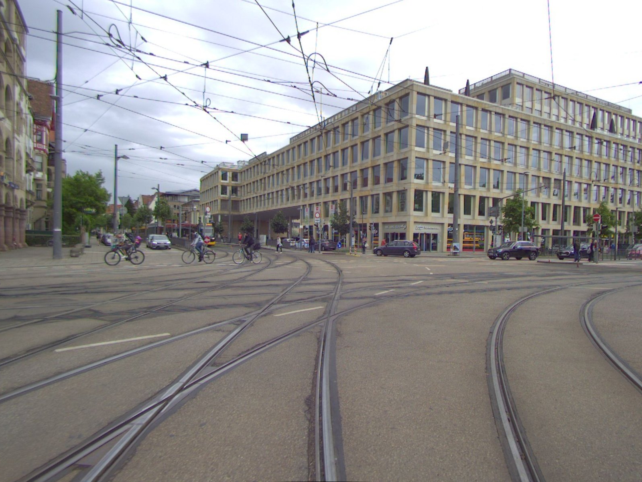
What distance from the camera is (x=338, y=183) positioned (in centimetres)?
6139

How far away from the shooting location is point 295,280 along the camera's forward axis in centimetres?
1323

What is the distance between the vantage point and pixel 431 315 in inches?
302

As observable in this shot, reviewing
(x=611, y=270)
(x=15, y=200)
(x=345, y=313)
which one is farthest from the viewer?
(x=15, y=200)

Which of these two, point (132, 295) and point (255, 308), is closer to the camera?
point (255, 308)

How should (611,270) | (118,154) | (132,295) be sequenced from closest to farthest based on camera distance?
(132,295) → (611,270) → (118,154)

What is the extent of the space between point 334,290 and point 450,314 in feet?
13.3

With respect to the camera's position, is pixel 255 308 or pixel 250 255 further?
pixel 250 255

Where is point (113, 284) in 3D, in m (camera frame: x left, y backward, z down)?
(5.97, -11.41, 1.21)

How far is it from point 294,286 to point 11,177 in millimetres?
28620

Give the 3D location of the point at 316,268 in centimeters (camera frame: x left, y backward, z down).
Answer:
(21, -1791, 122)

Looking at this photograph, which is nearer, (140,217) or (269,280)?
(269,280)

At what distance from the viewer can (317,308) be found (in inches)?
328

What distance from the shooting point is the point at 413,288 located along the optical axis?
12.0 metres

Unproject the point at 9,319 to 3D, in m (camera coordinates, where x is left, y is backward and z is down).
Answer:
(5.46, -6.98, 1.32)

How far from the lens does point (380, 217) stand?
51.4m

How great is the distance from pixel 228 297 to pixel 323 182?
57.7 meters

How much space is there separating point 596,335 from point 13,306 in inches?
425

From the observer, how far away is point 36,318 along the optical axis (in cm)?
689

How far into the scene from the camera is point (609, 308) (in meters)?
8.97

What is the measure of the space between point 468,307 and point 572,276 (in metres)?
11.2

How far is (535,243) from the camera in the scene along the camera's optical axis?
58.6m

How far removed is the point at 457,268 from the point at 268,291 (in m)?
12.5
